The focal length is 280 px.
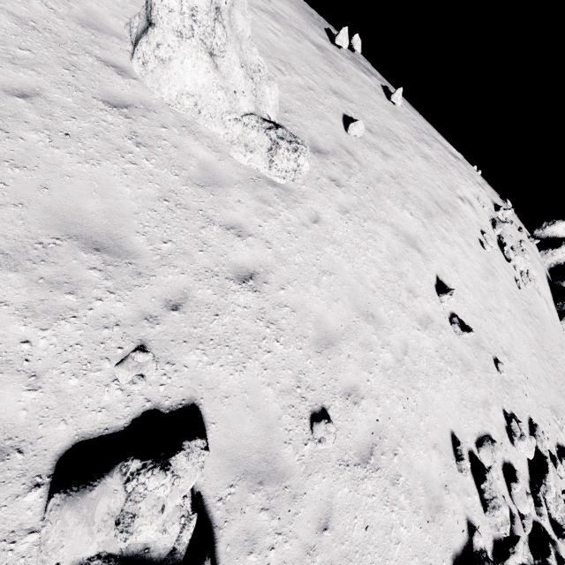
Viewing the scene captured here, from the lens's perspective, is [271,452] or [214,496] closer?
[214,496]

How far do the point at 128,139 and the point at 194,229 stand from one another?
2.07 metres

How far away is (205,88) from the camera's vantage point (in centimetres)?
615

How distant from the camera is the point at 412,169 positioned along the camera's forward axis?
12.5 metres

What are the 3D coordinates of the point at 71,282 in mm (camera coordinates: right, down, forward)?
(-2811, 6, 3756)

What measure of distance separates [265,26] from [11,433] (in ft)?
43.8

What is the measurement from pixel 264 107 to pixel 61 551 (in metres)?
9.05

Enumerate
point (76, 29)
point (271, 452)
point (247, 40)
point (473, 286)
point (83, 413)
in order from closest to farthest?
point (83, 413) < point (271, 452) < point (76, 29) < point (247, 40) < point (473, 286)

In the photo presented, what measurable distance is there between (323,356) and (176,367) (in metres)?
2.91

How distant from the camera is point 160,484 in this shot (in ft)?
10.3

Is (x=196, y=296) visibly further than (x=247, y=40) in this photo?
No

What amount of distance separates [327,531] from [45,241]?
5.94 meters

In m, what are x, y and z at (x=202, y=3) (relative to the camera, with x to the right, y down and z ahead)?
(-1.60, -5.59, 5.65)

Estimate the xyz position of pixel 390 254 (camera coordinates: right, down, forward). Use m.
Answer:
(3.36, -0.86, 8.77)

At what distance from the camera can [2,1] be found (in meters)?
5.02

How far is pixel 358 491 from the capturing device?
5020 mm

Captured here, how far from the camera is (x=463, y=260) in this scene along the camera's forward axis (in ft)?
39.1

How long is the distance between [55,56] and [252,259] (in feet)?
16.8

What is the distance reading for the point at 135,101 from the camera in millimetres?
5727

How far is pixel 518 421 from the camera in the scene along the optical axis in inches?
364

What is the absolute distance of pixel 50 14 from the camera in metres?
5.49

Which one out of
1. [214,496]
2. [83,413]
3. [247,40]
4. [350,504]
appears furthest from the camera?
[247,40]

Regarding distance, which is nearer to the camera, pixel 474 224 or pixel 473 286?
pixel 473 286
